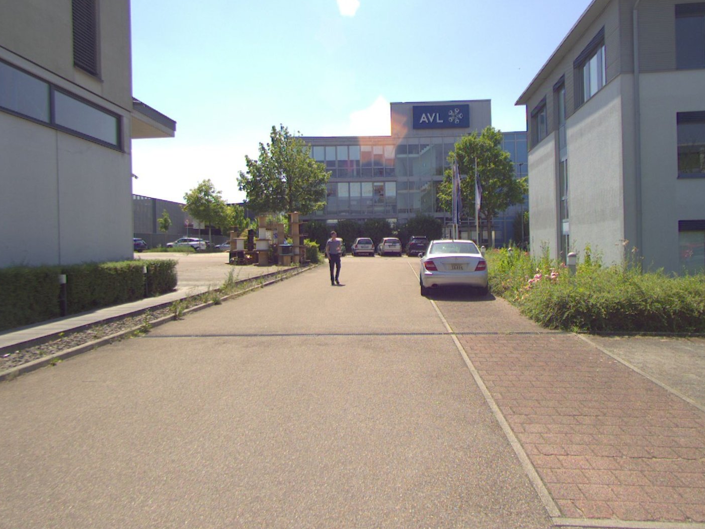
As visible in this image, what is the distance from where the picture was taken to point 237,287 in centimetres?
1470

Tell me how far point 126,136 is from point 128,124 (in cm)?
326

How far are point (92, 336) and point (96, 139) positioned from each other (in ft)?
21.4

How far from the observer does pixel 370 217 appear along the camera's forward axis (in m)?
50.3

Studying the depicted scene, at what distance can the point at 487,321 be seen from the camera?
8.81 metres

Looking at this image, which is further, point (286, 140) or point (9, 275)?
point (286, 140)

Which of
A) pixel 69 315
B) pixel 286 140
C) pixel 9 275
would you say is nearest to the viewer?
pixel 9 275

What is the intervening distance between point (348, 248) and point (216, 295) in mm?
34747

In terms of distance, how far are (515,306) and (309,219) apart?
3781 cm

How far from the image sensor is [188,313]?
1054 cm

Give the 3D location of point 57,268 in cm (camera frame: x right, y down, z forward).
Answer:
(-522, 6, 892)

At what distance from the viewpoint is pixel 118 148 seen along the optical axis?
1311 cm

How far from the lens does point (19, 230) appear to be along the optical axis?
31.7 ft

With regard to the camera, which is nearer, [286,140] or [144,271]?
[144,271]

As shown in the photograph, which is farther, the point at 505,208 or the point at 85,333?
the point at 505,208

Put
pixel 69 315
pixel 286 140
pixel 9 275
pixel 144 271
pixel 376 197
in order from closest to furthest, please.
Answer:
pixel 9 275
pixel 69 315
pixel 144 271
pixel 286 140
pixel 376 197

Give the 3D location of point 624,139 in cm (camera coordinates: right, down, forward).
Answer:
(841, -371, 1517)

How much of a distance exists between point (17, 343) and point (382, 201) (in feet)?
147

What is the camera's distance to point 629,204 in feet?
49.8

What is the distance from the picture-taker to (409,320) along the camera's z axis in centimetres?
899

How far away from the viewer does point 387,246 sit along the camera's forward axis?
4037 cm

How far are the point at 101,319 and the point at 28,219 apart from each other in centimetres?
309

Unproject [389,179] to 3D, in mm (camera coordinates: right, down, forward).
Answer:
(3713, -8219, 50124)
